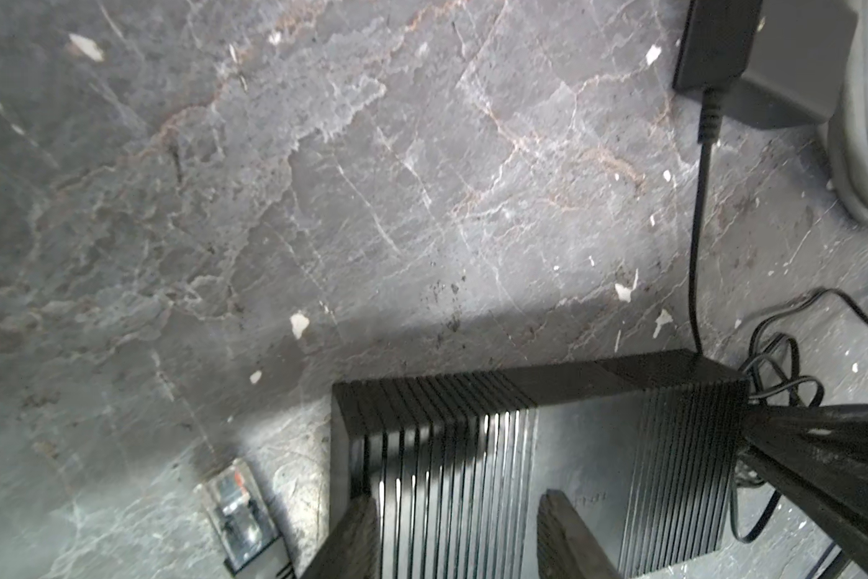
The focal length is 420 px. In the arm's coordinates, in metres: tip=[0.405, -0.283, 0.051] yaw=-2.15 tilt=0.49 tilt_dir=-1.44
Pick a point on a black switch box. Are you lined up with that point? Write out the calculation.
Black switch box: pixel (770, 28)
Where the gripper would land: (436, 495)
Gap right in the image: about 0.106 m
Gap up in the image: about 0.116 m
Image right, in the arm's axes = (cos(yaw), sin(yaw)) = (cos(-2.15), sin(-2.15)) = (-0.547, -0.837)
Image up, in the arm's axes = (-sin(yaw), cos(yaw)) = (0.837, -0.547)
Move = gap right * image right + gap up * image up = 0.106 * (-0.547, -0.837) + 0.116 * (0.837, -0.547) = (0.039, -0.152) m
Target = tip + move = (0.405, -0.283) + (0.039, -0.152) = (0.444, -0.435) m
Distance to move = sqrt(0.039^2 + (-0.152)^2) = 0.157 m
Lined up (within 0.02 m)? 0.157 >= 0.02, so no
